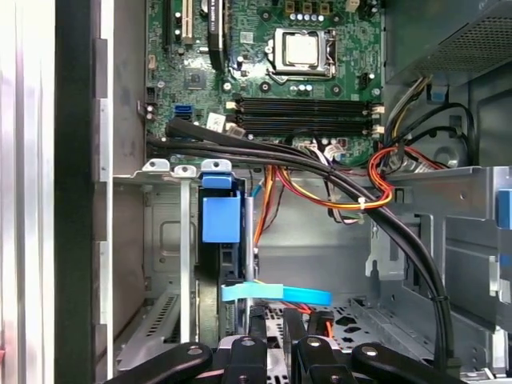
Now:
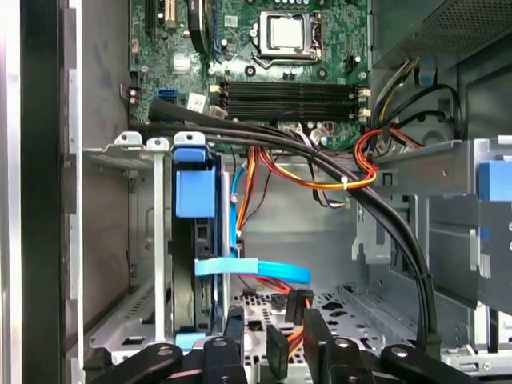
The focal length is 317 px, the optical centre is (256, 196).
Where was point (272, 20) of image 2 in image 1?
[287, 37]
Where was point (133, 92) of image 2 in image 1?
[150, 108]
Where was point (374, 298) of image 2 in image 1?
[386, 313]
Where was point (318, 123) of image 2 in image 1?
[332, 139]
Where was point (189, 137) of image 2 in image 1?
[215, 164]
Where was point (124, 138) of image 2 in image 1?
[152, 164]
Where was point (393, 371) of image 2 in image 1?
on the gripper
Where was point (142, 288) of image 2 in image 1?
[158, 302]
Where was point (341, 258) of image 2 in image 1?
[352, 272]
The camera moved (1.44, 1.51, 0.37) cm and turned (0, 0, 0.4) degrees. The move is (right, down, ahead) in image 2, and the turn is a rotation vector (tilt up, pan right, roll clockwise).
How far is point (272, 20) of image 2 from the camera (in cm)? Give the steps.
Same point in image 1: (287, 37)
Lens distortion: small
Without the rotation = (287, 37) rotated by (0, 0, -0.4) degrees = (286, 37)
Disparity in y = 37 − 20 = 17 px
Pixels from centre = 37 − 196 = -159 px
Depth = (focal length × move down − pixels from centre × move ahead) / disparity = (317 × 1.51 − (-159) × 0.37) / 17 = (478.67 − (-58.83)) / 17 = 537.5 / 17 = 31.6 cm
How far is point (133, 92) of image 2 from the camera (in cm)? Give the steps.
Same point in image 1: (150, 108)
Lens distortion: small
Without the rotation = (150, 108) rotated by (0, 0, -0.4) degrees = (149, 109)
Disparity in y = 109 − 92 = 17 px
Pixels from centre = 109 − 196 = -87 px
Depth = (focal length × move down − pixels from centre × move ahead) / disparity = (317 × 1.51 − (-87) × 0.37) / 17 = (478.67 − (-32.19)) / 17 = 510.86 / 17 = 30.1 cm
